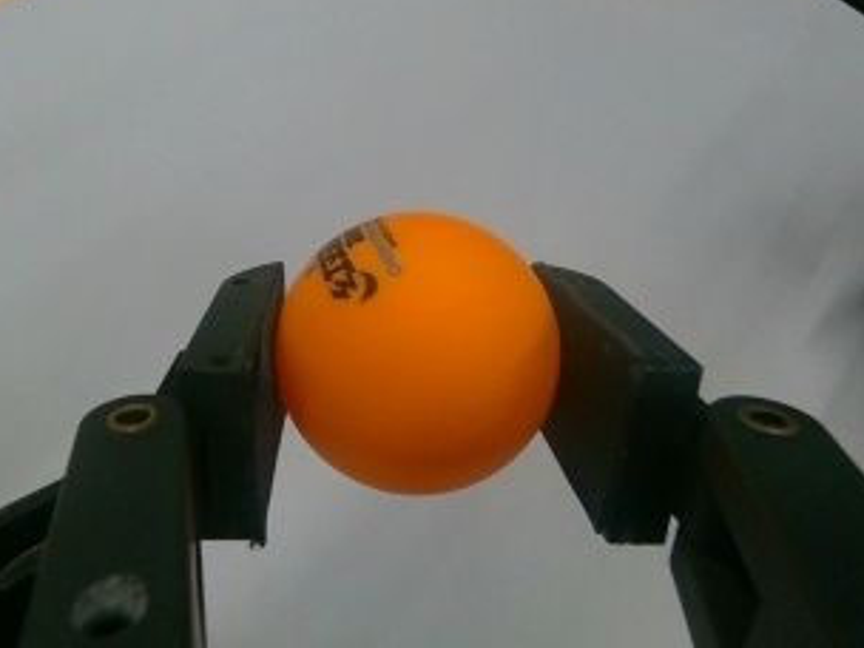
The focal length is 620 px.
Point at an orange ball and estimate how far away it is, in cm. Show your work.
Location: (416, 328)
Opposite edges: (277, 353), (558, 353)
Apparent size = 558 − 277 = 281 px
Actual size ≈ 4.0 cm
Distance = focal length × actual size / apparent size = 620 × 4.0 / 281 = 8.8 cm
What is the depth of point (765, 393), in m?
0.27
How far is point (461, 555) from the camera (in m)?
0.22
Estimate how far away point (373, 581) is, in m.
0.21
